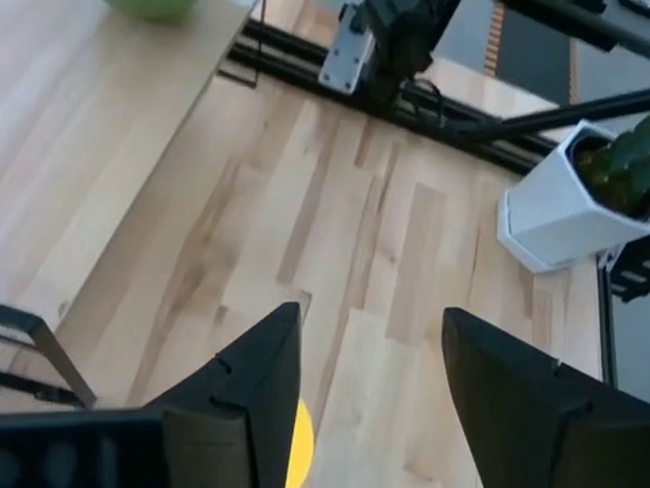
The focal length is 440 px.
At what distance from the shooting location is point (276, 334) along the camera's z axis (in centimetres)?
8.6

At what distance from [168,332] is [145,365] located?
0.035 meters

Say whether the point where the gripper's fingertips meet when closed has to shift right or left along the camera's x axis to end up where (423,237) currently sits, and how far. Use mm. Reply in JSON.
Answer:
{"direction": "right", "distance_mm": 108}

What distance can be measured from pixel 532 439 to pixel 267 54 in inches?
24.16

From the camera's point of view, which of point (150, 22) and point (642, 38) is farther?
point (642, 38)

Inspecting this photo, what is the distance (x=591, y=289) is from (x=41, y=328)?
0.601 m

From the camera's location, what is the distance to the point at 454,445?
0.437m

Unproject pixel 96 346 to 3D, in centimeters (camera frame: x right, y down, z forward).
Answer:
(-20.9, 9.4, 40.5)

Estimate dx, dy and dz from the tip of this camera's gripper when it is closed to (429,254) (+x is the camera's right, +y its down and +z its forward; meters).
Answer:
(0.115, -0.008, 0.422)

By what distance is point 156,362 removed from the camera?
1.345 feet

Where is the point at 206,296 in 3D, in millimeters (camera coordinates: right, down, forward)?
(-120, 53, 447)

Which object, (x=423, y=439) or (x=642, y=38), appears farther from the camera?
(x=642, y=38)

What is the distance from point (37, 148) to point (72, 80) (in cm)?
6.7

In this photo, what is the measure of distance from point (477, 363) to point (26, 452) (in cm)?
7.2

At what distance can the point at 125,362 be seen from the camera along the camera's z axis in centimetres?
40.4

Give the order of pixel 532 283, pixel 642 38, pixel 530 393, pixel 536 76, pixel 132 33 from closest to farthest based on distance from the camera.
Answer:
pixel 530 393 → pixel 132 33 → pixel 532 283 → pixel 642 38 → pixel 536 76

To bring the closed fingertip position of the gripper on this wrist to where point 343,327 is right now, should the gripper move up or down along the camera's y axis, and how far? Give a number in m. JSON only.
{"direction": "down", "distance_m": 0.068}

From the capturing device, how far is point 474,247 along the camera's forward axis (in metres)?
0.551

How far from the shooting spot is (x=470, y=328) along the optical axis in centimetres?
8.9

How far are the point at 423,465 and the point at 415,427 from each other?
0.115 feet

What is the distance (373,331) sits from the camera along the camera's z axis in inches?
18.55

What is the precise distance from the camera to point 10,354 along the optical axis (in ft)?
1.266

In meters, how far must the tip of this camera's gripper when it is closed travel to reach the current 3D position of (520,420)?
0.045

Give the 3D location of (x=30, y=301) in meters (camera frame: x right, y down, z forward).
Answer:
(-0.179, 0.035, 0.270)

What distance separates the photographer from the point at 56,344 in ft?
0.885

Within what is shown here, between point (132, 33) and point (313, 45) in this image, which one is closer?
point (132, 33)

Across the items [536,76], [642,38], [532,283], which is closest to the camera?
[532,283]
